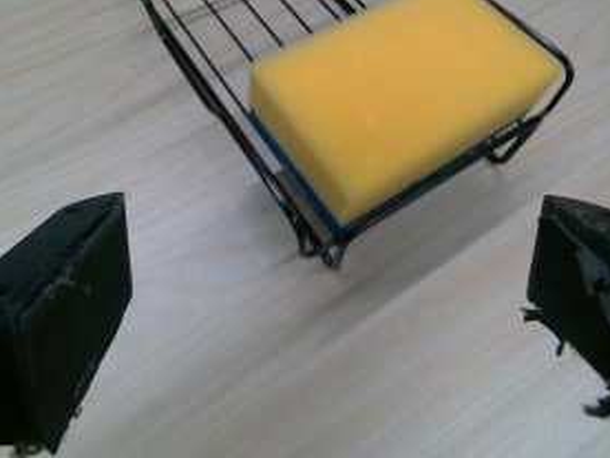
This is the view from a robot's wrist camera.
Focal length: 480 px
The physical width of the sponge comes out to 7 cm.
The physical length of the sponge comes to roughly 11 cm.
Measured from the camera, the sponge is 18 cm away.
